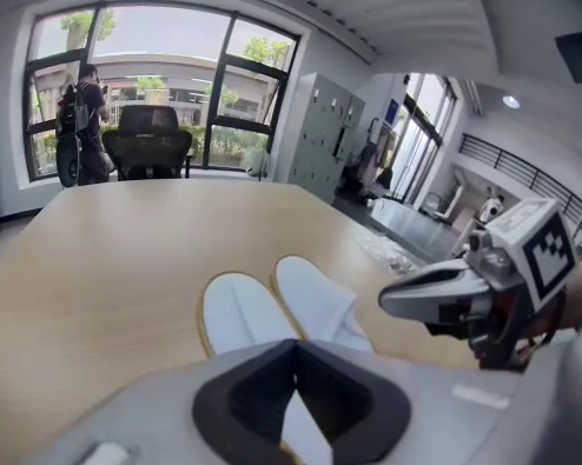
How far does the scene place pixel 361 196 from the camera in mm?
3248

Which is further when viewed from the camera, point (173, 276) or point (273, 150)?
point (273, 150)

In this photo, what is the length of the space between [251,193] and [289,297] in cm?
46.0

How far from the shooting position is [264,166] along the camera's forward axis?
8.096 feet

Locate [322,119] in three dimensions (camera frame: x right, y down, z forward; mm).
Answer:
(380, -1381, 1986)

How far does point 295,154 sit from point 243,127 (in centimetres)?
90.4

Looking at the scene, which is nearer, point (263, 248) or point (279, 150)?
point (263, 248)

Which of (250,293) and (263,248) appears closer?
(250,293)

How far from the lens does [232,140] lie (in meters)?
2.35

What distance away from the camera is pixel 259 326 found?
192mm

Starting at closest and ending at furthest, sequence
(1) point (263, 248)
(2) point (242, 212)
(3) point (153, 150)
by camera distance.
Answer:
(1) point (263, 248) → (2) point (242, 212) → (3) point (153, 150)

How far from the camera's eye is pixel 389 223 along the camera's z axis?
119.07 inches

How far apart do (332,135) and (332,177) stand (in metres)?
0.58

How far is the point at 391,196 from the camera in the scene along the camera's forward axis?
480.8cm

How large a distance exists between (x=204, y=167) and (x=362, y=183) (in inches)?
99.75

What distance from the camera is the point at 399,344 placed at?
0.21m

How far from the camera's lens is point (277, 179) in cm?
241.5

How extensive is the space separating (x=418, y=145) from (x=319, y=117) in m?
4.11

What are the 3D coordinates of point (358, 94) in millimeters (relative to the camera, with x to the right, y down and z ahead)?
(1069, -2210, 2393)

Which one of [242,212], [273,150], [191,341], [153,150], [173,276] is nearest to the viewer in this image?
[191,341]

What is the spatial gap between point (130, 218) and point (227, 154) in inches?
96.66

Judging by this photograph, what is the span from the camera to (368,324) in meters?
0.23

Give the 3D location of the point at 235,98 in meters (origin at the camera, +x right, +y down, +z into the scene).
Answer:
(-0.720, -1.804, 2.032)
